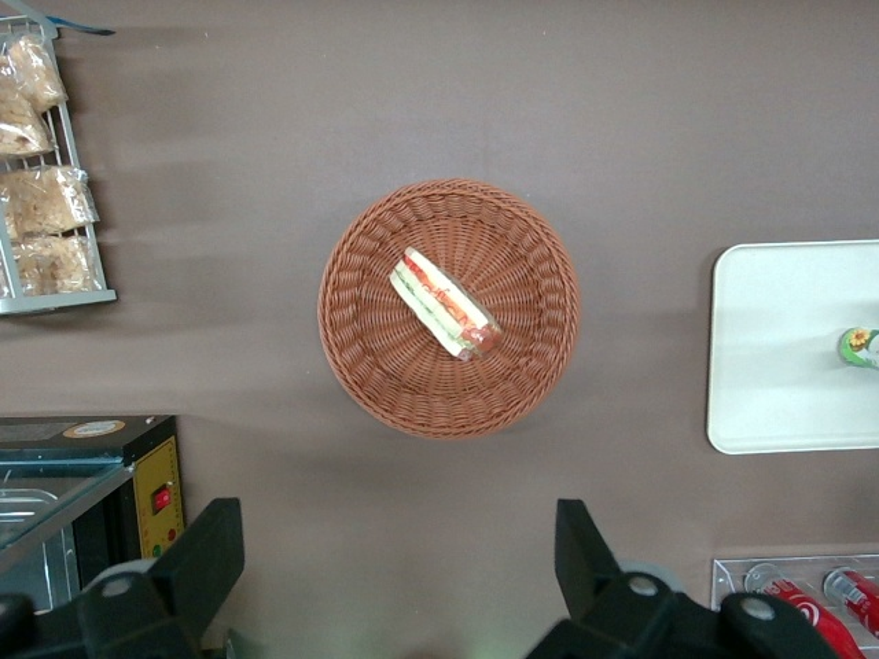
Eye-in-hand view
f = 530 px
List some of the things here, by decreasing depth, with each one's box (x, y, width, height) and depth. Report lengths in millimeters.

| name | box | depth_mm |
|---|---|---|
| white tray | [707, 240, 172, 213] | 640 |
| brown wicker basket | [319, 180, 261, 259] | 599 |
| grey wire rack | [0, 0, 117, 314] | 558 |
| packaged bread | [14, 236, 86, 59] | 553 |
| packaged bread | [0, 166, 98, 74] | 547 |
| packaged bread | [389, 247, 112, 114] | 547 |
| packaged bread | [7, 34, 60, 80] | 527 |
| black toaster oven | [0, 416, 184, 194] | 473 |

